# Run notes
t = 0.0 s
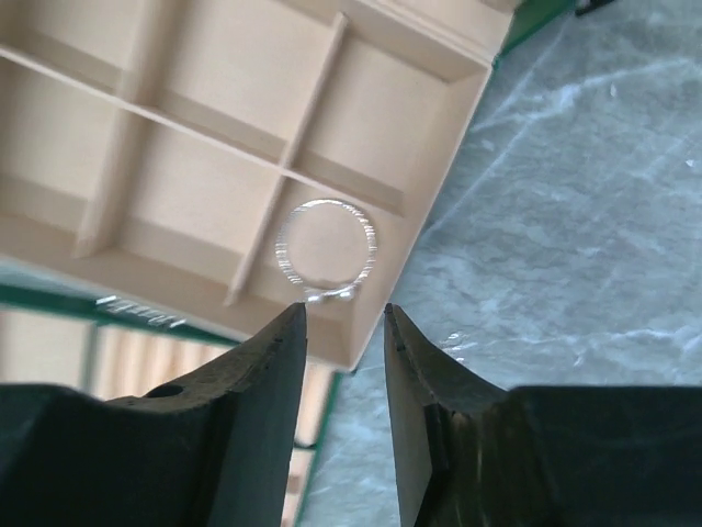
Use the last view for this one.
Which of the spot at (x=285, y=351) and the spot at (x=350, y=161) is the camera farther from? The spot at (x=350, y=161)
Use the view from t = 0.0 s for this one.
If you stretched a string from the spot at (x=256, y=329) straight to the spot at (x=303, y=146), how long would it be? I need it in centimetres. 10.5 cm
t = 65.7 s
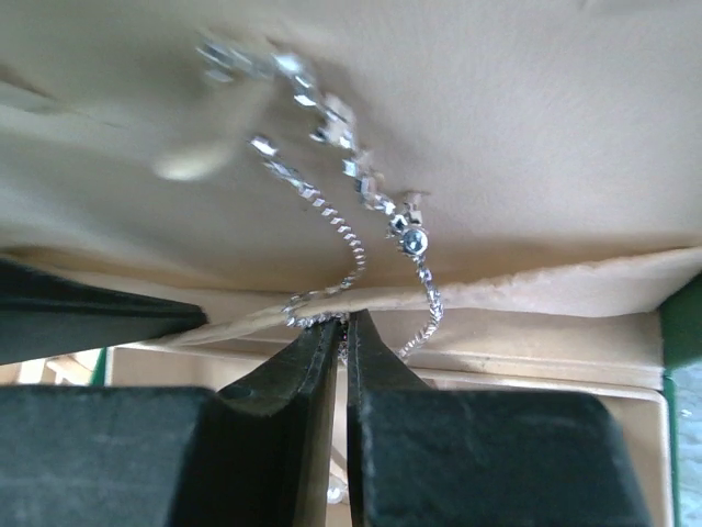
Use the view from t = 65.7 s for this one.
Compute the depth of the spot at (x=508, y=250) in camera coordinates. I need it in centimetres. 10.5 cm
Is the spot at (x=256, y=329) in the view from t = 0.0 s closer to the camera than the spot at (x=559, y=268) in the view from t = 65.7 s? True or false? False
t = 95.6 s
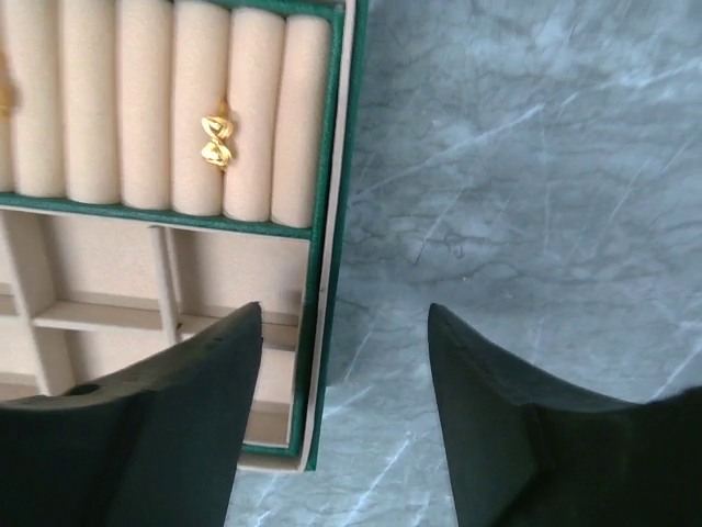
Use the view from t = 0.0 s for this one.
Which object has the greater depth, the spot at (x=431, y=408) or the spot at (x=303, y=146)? The spot at (x=303, y=146)
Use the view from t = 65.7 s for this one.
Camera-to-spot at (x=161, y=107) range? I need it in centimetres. 6.5 cm
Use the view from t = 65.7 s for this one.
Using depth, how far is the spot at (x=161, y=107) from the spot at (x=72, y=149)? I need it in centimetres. 2.8 cm
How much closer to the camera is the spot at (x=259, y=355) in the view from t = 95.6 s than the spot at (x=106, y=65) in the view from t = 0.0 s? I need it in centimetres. 8.2 cm
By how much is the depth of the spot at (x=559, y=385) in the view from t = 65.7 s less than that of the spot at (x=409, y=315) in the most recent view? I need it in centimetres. 7.9 cm
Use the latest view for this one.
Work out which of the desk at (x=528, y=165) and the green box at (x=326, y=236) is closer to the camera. The green box
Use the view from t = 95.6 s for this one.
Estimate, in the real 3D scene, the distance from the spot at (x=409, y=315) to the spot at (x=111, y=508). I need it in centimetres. 16.1 cm
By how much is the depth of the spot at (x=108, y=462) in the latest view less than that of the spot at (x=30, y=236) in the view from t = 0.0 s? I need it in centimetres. 16.0 cm
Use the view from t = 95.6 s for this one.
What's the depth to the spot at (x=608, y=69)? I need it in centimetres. 18.1 cm
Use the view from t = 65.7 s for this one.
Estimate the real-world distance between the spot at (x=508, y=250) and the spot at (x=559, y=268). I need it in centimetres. 1.3 cm
